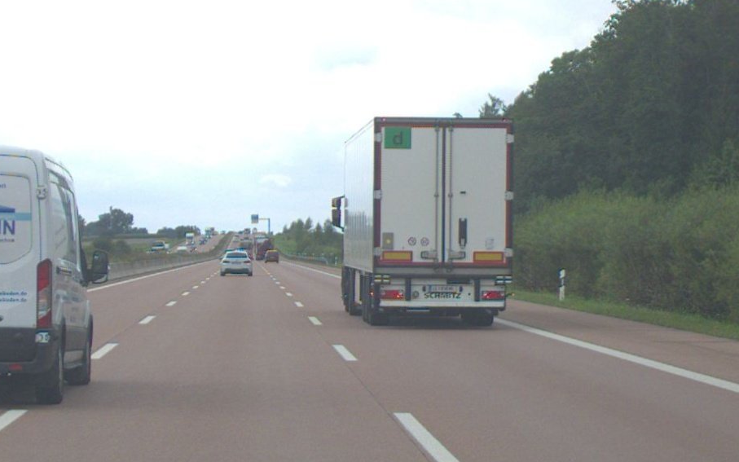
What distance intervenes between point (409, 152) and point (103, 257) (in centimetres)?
2330

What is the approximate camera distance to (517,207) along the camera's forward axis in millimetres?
50899

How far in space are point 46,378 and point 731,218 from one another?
52.5 m

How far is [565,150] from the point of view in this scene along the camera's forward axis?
50861 millimetres

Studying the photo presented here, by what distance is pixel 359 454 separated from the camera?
20.0 metres

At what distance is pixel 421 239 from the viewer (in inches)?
2000

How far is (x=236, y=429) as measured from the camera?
2265cm

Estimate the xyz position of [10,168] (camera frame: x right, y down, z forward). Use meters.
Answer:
(-3.02, -0.52, 23.46)

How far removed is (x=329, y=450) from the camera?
809 inches

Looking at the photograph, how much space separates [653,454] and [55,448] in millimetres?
4353

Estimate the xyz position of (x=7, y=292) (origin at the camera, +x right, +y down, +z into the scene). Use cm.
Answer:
(-304, 51, 2336)

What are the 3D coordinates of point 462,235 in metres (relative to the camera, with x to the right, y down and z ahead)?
(1.68, 0.07, 50.87)

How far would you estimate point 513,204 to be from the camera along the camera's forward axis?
50.9 m

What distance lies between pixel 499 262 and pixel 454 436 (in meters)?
28.7

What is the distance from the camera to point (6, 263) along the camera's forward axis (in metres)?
23.4

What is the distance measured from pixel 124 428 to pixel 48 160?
2.46m

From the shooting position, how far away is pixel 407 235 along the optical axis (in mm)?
50473
